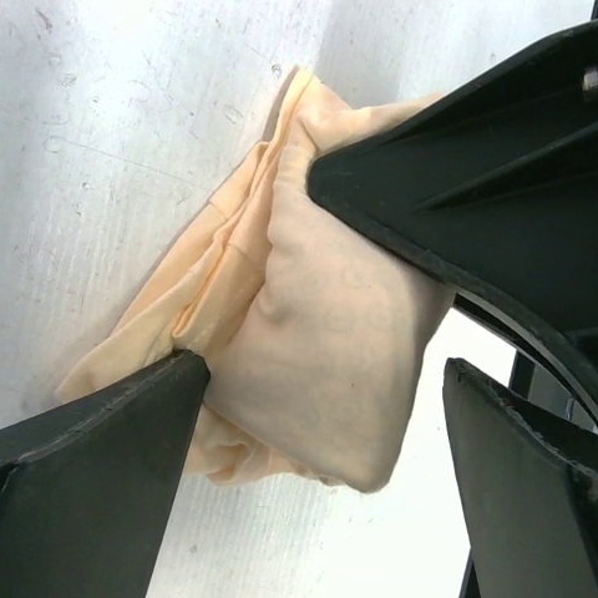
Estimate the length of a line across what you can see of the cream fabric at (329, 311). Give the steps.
Actual size: about 7.4 cm
Edge pixels: (200, 214), (418, 378)
Apparent size = sqrt((418 - 200)^2 + (378 - 214)^2) = 273 px
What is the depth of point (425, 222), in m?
0.127
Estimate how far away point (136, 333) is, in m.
0.135
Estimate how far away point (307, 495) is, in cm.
19.8
